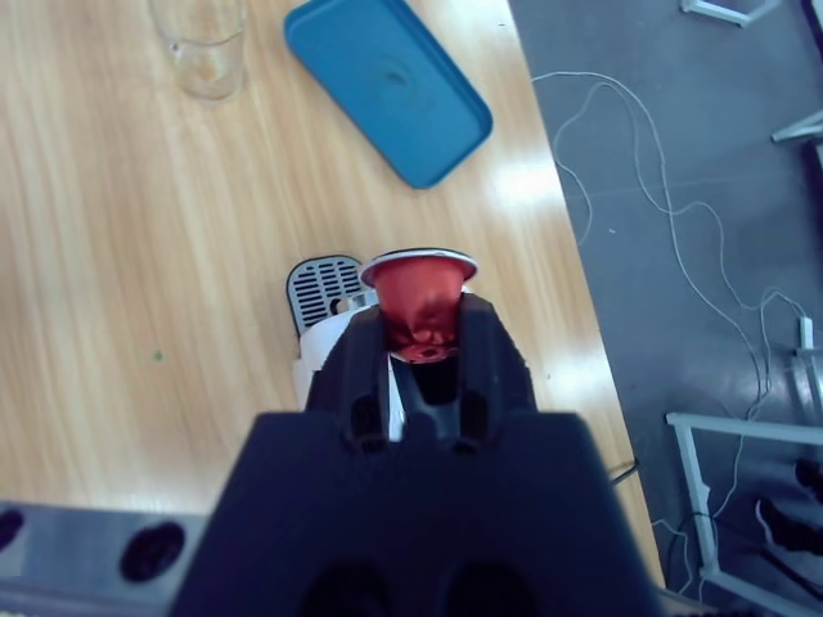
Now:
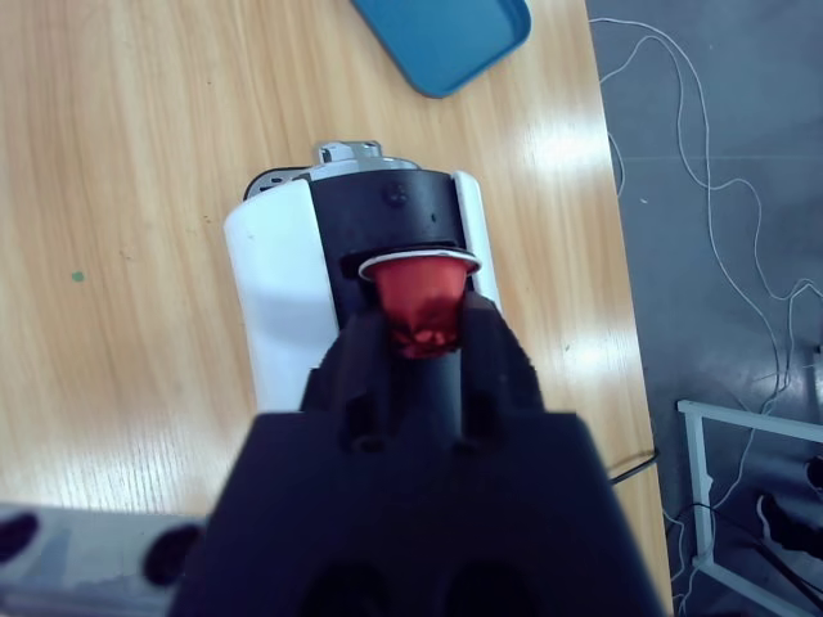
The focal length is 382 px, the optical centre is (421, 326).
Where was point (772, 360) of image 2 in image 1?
[751, 367]
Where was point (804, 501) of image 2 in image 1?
[800, 502]
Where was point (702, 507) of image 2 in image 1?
[702, 516]
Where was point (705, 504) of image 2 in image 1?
[704, 513]
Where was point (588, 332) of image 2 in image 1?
[565, 360]
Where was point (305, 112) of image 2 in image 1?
[324, 211]
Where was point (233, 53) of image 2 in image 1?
[267, 171]
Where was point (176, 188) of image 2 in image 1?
[230, 280]
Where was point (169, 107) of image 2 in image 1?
[221, 218]
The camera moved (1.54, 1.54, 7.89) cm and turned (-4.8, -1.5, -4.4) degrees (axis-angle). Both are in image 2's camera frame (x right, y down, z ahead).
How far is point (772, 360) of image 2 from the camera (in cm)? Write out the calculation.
Match in image 1: (751, 367)
Lens distortion: small
Without the rotation = (751, 367) rotated by (4.8, 1.5, 4.4) degrees = (763, 361)
Shift in x = 763 - 772 = -9 px, too small to triangulate
Depth ≈ 187.0 cm
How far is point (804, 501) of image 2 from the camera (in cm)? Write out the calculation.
Match in image 1: (800, 502)
Lens distortion: too large to triangulate
Depth ≈ 177.4 cm
